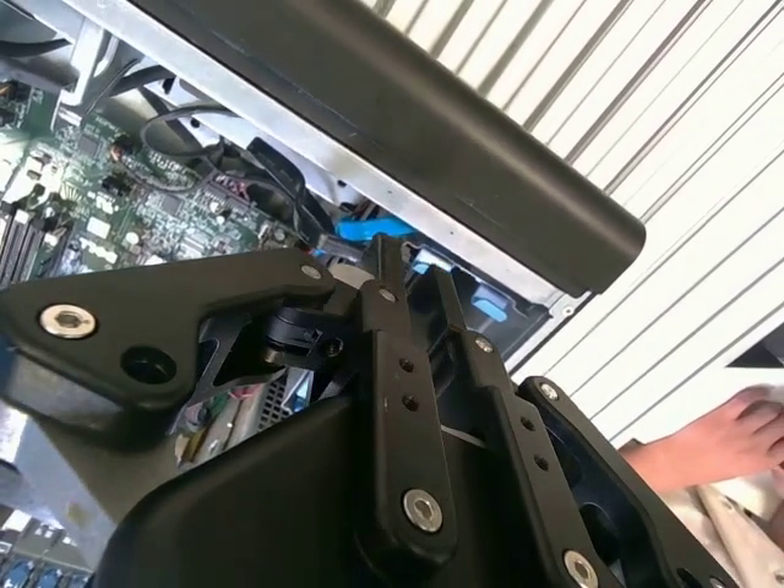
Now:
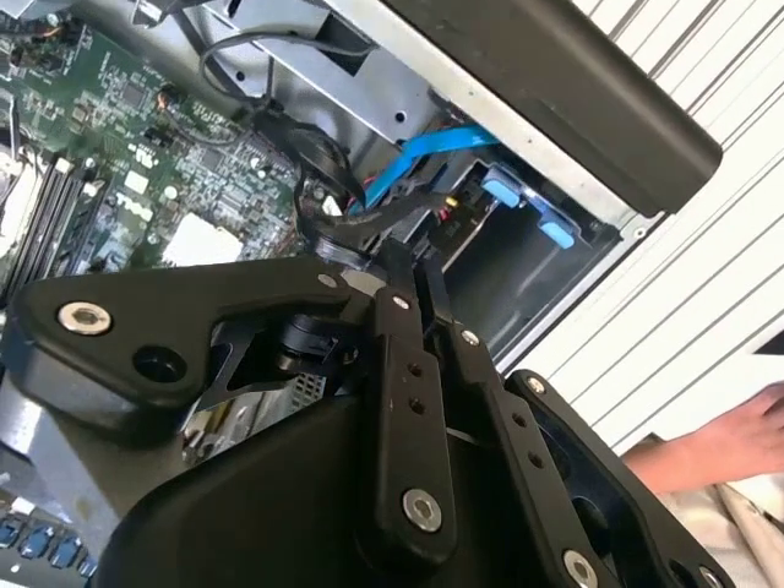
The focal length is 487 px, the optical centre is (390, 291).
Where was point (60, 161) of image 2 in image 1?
[19, 212]
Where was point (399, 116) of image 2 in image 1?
[341, 183]
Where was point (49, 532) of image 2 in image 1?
[30, 565]
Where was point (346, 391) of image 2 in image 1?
on the gripper
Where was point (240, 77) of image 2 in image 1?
[195, 124]
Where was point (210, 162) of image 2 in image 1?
[169, 207]
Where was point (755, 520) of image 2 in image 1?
[730, 515]
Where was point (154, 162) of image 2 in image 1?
[115, 208]
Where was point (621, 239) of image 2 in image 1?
[551, 316]
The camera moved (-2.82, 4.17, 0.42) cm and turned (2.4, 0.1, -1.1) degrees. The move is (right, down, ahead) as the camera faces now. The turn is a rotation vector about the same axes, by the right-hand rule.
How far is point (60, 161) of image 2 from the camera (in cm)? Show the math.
Match in image 1: (19, 212)
Lens distortion: small
Corrected for the turn = (19, 212) rotated by (-2.4, -0.1, 1.1) degrees = (21, 226)
Parallax in y = 226 - 161 = 65 px
Pixels from centre = 226 - 291 = -65 px
Depth = (focal length * move down - pixels from centre * move ahead) / parallax = (487 * 4.17 - (-65) * 0.42) / 65 = (2030.79 - (-27.3)) / 65 = 2058.09 / 65 = 31.7 cm
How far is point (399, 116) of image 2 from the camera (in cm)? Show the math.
Match in image 1: (341, 183)
Lens distortion: small
Corrected for the turn = (341, 183) rotated by (-2.4, -0.1, 1.1) degrees = (342, 203)
Parallax in y = 203 - 116 = 87 px
Pixels from centre = 203 - 291 = -88 px
Depth = (focal length * move down - pixels from centre * move ahead) / parallax = (487 * 4.17 - (-88) * 0.42) / 87 = (2030.79 - (-36.96)) / 87 = 2067.75 / 87 = 23.8 cm
